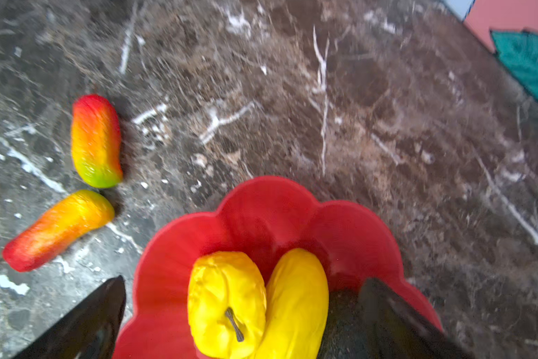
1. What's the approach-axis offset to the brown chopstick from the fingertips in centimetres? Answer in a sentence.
I can't find the brown chopstick in this picture.
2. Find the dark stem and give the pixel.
239,337
